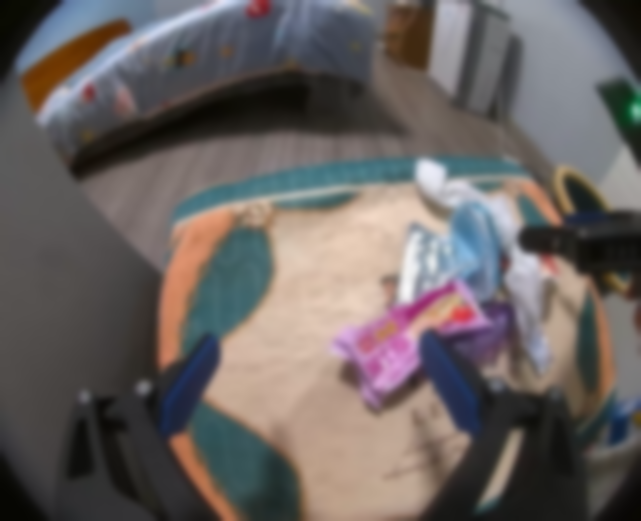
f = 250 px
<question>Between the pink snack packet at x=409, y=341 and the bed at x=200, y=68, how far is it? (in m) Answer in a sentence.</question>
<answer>My estimate is 0.938 meters.</answer>
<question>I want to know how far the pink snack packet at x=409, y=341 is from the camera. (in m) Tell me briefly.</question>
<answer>Roughly 0.159 meters.</answer>
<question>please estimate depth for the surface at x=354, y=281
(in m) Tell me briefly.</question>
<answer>About 0.208 meters.</answer>
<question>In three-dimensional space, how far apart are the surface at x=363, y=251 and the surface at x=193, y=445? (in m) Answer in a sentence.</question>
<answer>My estimate is 0.226 meters.</answer>
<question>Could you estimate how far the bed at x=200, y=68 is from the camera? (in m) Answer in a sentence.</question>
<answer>It's about 0.555 meters away.</answer>
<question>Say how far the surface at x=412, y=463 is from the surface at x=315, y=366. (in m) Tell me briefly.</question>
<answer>Estimated: 0.112 meters.</answer>
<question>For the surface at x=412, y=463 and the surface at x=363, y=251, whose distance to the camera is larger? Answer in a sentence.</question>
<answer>The surface at x=363, y=251 is farther.</answer>
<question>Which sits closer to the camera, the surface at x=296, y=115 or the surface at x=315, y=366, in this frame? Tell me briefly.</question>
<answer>The surface at x=315, y=366.</answer>
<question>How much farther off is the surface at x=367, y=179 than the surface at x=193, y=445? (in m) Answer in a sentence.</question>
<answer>The surface at x=367, y=179 is farther by 0.114 meters.</answer>
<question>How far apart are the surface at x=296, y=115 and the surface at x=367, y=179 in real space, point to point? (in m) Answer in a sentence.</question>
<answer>It's about 0.727 meters.</answer>
